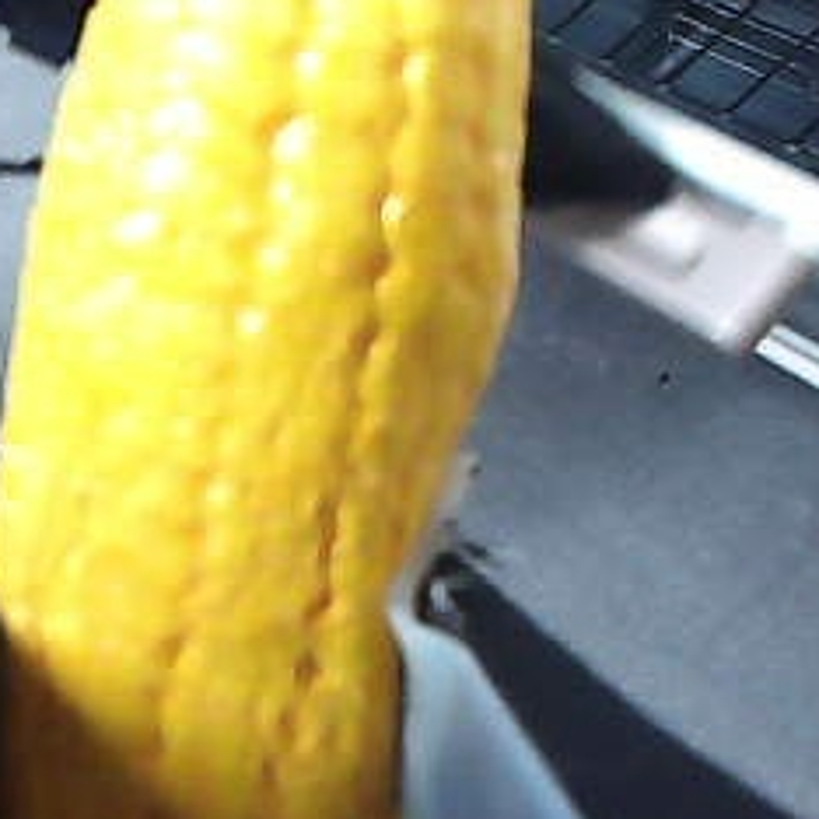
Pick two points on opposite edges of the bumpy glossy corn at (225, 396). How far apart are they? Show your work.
True span ≈ 3.3 cm
Edges: (12, 365), (465, 431)
Span in the image = √((465 - 12)² + (431 - 365)²) = 458 px
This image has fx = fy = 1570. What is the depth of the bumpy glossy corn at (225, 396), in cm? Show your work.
Distance from the camera = focal length × true span / span in the image = 1570 × 3.3 / 458 = 11.3 cm
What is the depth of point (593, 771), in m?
0.091
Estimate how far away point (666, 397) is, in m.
0.526
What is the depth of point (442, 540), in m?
0.119
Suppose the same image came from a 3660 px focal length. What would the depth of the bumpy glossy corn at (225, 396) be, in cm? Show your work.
Distance from the camera = focal length × true span / span in the image = 3660 × 3.3 / 458 = 26.4 cm
